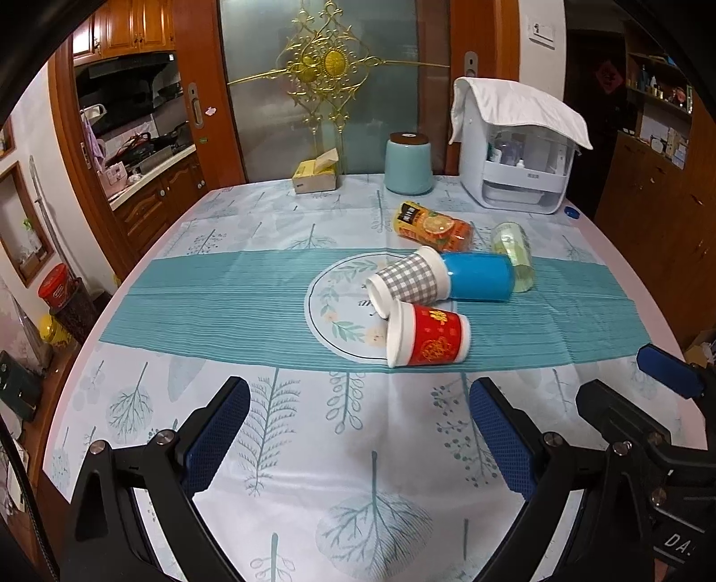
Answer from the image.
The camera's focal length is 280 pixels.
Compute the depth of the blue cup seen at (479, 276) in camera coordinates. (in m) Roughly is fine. 0.32 meters.
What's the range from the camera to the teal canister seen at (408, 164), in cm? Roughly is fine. 54 centimeters.
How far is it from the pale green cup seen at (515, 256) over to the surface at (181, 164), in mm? 1918 millimeters.
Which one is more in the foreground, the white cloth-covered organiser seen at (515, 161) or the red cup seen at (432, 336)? The red cup.
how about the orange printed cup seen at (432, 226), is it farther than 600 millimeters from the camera No.
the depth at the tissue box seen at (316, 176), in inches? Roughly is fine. 23 inches.
